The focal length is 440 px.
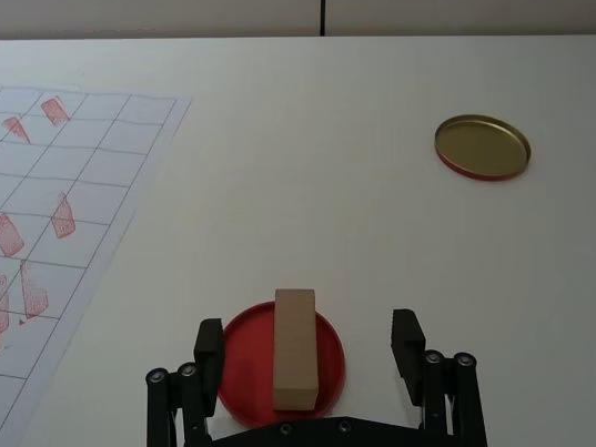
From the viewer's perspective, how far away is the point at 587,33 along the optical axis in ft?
1.394

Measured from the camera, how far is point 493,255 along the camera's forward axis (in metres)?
0.277

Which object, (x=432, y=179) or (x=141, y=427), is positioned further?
(x=432, y=179)

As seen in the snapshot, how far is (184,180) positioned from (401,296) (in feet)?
0.552

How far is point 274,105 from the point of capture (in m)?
0.352

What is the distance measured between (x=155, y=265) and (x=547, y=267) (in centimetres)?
24.6

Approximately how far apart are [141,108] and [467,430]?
1.070ft

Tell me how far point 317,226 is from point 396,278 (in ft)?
0.200

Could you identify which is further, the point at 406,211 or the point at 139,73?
the point at 139,73

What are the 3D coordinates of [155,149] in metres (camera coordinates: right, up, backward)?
(-0.107, 0.056, -0.328)

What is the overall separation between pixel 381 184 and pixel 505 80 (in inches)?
6.59

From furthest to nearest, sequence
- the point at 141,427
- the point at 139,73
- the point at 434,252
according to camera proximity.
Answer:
the point at 139,73
the point at 434,252
the point at 141,427

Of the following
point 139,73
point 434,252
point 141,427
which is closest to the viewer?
point 141,427

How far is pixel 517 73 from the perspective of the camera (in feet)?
1.237

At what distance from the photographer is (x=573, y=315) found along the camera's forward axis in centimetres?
25.5

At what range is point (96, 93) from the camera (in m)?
0.366

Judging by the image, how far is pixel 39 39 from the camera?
0.427 m

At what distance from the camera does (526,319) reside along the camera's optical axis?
9.97 inches

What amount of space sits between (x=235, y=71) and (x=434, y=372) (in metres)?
0.312

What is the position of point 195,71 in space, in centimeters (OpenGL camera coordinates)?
(-9.0, 13.4, -38.1)

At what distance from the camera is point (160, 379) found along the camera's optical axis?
0.146 meters

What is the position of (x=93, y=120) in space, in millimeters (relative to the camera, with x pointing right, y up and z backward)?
(-164, 83, -347)
